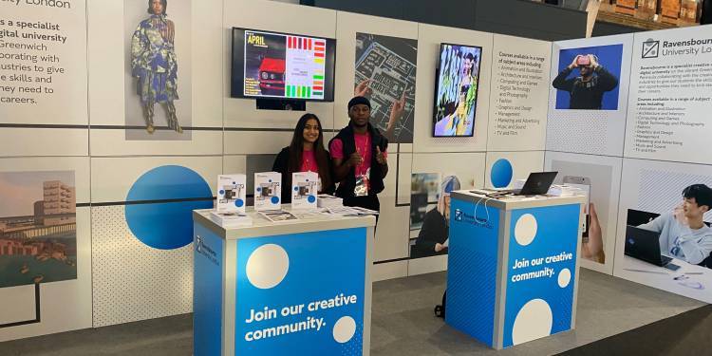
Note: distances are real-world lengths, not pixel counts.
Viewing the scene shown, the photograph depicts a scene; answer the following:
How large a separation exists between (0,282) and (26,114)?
42.2 inches

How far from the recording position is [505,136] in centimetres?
571

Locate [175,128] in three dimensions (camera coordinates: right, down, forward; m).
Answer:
(-1.29, -0.35, 3.87)

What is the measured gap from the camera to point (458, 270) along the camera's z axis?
3.85 m

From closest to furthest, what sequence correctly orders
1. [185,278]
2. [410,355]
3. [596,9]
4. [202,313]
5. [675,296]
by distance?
1. [202,313]
2. [410,355]
3. [185,278]
4. [675,296]
5. [596,9]

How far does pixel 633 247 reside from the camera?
5145 mm

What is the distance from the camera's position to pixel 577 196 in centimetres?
383

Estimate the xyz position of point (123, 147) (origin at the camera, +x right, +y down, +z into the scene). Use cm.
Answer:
(-159, -21, 371)

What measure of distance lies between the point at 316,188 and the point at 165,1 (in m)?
1.78

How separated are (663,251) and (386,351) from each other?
3006 millimetres

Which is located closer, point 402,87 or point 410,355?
point 410,355

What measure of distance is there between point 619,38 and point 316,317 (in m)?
4.21

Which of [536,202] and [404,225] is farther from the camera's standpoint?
[404,225]

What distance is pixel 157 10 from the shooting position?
371 centimetres

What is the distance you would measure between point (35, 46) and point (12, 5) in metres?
0.26

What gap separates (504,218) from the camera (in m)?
3.44

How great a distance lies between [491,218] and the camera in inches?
139

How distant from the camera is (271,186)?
2998 millimetres

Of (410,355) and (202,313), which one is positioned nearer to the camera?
(202,313)

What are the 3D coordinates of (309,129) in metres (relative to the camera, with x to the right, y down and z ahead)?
(-0.33, -0.35, 3.89)

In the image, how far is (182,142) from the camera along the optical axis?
391 centimetres

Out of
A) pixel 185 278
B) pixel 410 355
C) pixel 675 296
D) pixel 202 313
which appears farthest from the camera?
pixel 675 296

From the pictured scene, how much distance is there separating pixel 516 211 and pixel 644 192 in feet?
7.43
